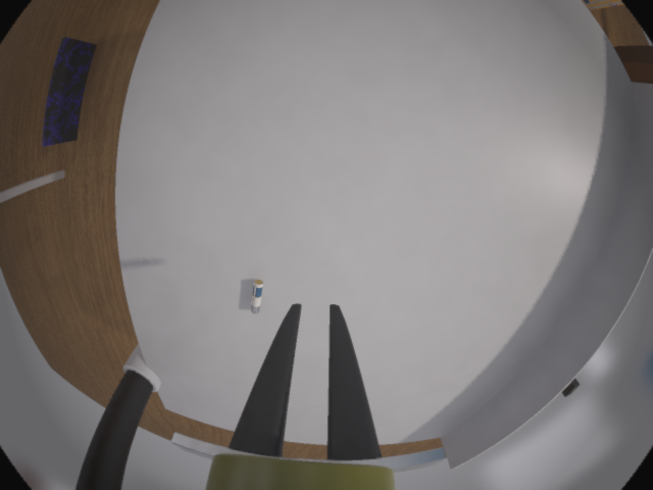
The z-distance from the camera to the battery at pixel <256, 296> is 25 centimetres.
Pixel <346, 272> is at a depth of 26 centimetres.
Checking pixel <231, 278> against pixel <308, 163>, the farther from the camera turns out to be pixel <231, 278>.
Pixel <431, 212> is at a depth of 23 centimetres.
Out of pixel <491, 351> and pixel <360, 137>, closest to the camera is pixel <360, 137>.
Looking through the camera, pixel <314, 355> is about 31 centimetres away.
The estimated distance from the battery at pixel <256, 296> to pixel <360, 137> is 20 centimetres.
